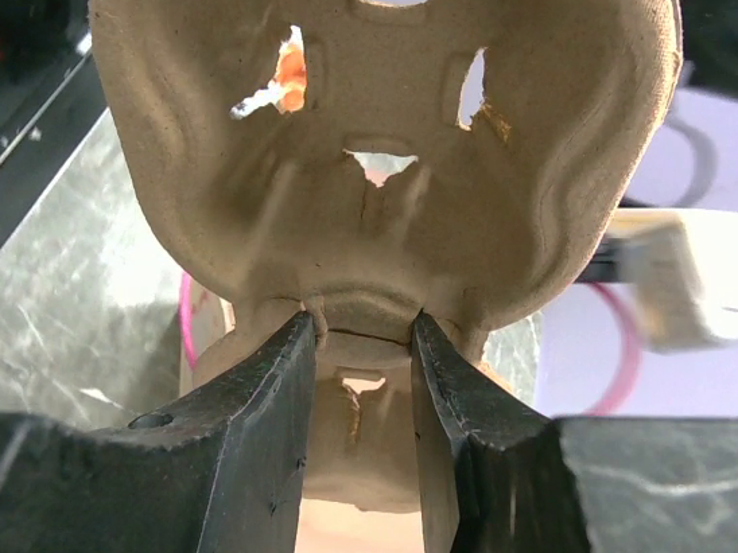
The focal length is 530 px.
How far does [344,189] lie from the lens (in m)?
0.146

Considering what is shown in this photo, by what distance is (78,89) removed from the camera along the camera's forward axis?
48.2cm

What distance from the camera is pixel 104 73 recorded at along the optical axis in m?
0.099

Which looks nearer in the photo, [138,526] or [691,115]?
[138,526]

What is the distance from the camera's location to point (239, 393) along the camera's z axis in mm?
89

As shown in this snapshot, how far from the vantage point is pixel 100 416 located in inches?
17.27

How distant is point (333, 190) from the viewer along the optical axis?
14.6 cm

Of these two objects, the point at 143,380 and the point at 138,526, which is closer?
the point at 138,526

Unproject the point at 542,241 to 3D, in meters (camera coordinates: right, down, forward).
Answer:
(0.038, -0.008, 0.117)

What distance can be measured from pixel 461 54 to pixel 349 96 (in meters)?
0.029

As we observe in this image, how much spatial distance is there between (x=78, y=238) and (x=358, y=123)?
1.316 ft

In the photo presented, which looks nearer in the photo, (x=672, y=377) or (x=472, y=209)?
(x=472, y=209)

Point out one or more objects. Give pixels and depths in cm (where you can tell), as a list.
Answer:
- brown moulded cardboard tray (385, 144): 14.1 cm
- pink cord (189, 326)
- grey marbled desk (62, 279): 44.0 cm

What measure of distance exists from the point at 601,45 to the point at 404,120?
5.5 cm

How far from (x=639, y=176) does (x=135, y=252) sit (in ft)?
2.329

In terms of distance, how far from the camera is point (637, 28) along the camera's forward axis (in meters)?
0.084

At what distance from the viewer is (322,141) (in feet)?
0.463

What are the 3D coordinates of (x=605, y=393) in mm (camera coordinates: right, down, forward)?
(347, 172, 771)
